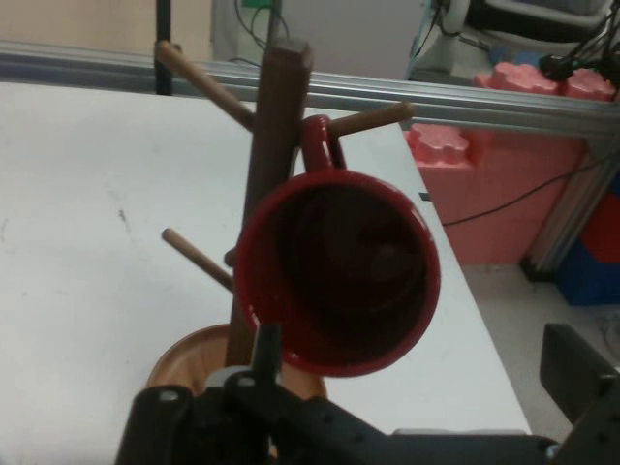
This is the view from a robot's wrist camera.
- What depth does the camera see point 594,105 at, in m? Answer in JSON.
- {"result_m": 1.192}
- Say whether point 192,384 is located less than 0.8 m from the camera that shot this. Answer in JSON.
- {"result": true}
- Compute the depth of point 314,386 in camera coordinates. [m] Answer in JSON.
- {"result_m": 0.492}
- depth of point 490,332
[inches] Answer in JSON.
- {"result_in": 52.3}
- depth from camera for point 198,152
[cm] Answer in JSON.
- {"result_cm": 75.5}
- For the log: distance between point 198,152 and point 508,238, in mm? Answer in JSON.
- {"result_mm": 933}
